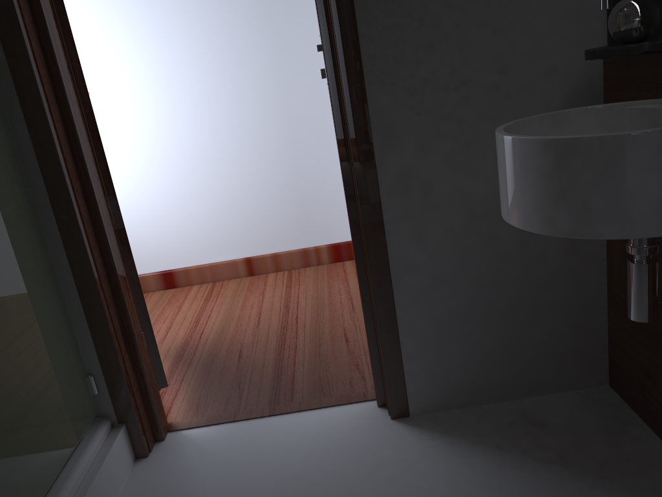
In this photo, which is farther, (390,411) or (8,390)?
(390,411)

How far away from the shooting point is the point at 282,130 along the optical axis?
9.96 feet

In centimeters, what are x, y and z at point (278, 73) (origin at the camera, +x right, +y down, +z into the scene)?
(-27, -90, 295)

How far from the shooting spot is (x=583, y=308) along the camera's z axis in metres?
1.65

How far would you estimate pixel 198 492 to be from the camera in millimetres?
1558

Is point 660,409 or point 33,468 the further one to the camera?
point 660,409

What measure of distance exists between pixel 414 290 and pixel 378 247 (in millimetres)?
166

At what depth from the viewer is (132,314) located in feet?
5.65

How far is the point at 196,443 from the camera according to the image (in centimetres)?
178

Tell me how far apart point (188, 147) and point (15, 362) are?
1905 millimetres

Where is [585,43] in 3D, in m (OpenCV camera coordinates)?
(0.64, -0.51, 1.44)

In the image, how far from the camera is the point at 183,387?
212 centimetres

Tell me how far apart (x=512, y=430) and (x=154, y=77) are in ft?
7.83

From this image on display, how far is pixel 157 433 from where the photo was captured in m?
1.81

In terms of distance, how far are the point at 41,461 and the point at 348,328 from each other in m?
1.29

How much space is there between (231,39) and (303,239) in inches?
43.6

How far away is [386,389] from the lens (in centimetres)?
171

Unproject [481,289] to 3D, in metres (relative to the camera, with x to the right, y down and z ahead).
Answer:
(0.43, 0.12, 1.63)

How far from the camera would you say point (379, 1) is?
140 centimetres

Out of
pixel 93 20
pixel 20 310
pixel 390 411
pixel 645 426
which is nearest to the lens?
pixel 20 310

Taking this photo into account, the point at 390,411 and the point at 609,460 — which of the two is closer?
the point at 609,460

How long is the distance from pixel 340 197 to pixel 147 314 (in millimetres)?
1564

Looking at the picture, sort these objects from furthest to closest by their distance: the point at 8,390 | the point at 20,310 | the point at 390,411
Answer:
the point at 390,411 > the point at 20,310 > the point at 8,390
